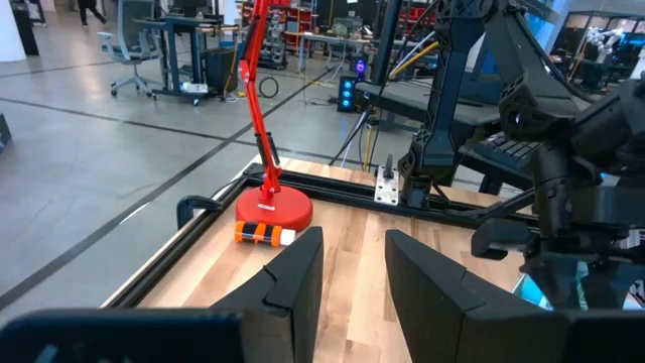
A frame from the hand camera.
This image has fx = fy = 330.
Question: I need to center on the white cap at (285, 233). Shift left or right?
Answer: Left

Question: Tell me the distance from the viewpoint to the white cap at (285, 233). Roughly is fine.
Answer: 21 inches

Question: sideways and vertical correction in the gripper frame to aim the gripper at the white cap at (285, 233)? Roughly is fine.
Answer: Left 3 inches and down 8 inches

